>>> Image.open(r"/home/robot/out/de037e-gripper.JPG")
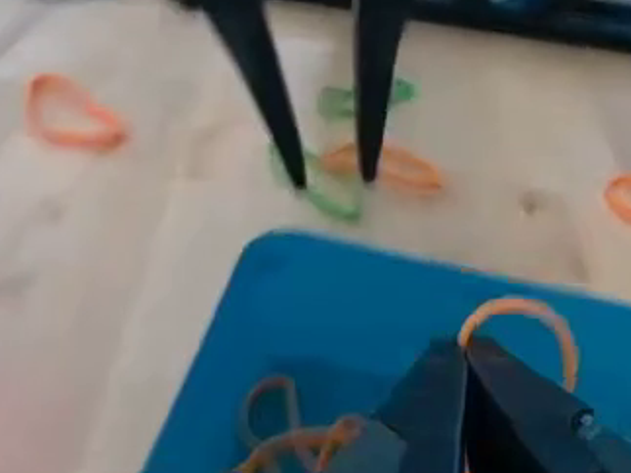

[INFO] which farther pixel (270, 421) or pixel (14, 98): Pixel (14, 98)
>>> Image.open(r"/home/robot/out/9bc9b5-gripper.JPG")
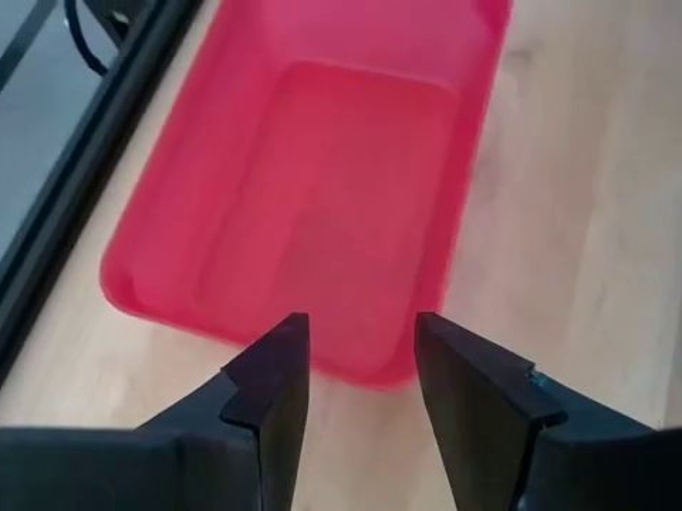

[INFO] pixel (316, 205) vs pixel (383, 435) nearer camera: Pixel (383, 435)
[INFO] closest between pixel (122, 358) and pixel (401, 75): Pixel (122, 358)
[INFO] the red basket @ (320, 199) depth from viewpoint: 24.1 cm
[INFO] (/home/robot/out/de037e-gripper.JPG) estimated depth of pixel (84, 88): 42.1 cm
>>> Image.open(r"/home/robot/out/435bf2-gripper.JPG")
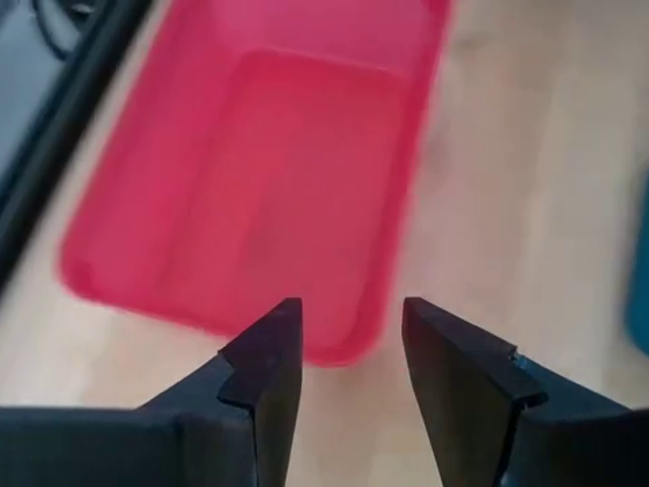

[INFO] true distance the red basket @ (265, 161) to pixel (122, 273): 9.5 cm
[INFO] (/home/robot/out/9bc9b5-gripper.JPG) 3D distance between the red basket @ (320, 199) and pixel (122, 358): 12.7 cm
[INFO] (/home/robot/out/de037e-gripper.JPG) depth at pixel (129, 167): 37.2 cm
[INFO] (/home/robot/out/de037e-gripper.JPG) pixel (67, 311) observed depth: 29.8 cm
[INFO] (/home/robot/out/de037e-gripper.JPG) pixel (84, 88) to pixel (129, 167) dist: 8.3 cm
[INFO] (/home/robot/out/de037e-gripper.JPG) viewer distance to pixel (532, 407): 7.3 cm
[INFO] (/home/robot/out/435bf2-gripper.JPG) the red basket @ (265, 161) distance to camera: 24.2 cm
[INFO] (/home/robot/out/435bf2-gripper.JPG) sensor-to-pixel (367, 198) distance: 23.4 cm
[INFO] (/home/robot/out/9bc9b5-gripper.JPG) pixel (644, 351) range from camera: 20.9 cm
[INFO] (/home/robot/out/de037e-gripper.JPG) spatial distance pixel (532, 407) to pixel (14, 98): 40.4 cm
